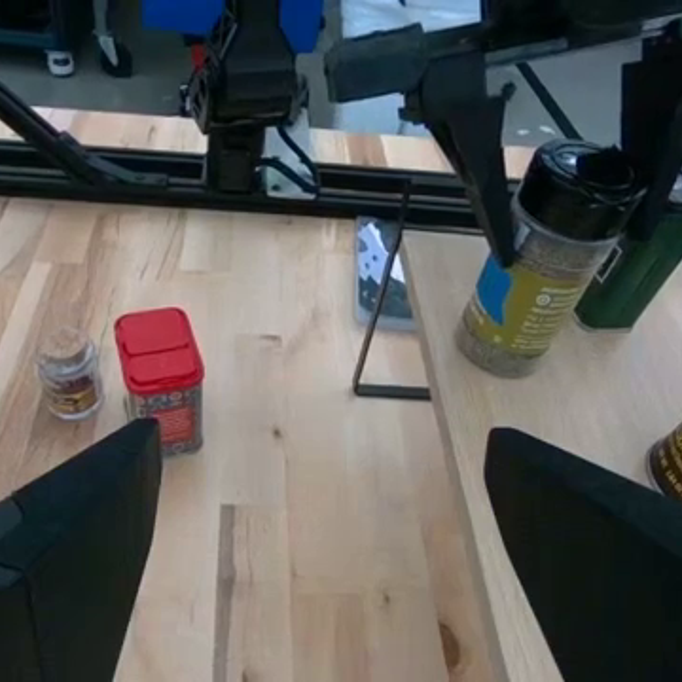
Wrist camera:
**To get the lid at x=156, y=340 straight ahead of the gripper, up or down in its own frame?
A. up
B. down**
B.

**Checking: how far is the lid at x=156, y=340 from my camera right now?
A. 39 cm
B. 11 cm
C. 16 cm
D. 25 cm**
A.

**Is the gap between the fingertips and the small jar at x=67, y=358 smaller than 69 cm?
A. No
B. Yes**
B.

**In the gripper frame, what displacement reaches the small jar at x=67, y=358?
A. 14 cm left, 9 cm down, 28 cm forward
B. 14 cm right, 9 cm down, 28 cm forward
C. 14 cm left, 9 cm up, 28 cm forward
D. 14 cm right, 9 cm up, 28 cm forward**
A.

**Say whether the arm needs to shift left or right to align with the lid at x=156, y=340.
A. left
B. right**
A.

